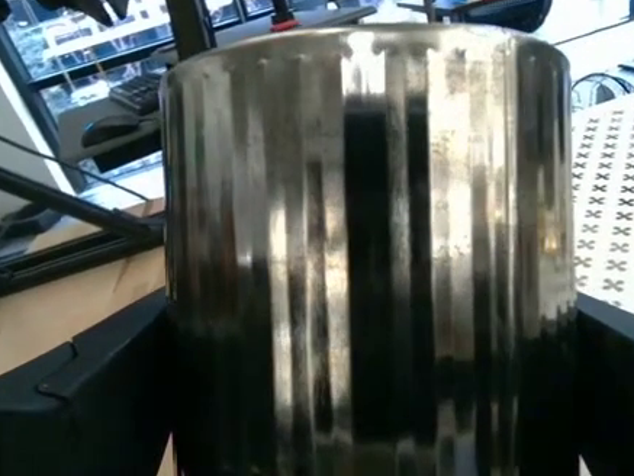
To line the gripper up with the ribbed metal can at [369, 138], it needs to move 0.5 cm left.
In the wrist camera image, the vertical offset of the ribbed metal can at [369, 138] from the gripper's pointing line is 4.3 cm up.
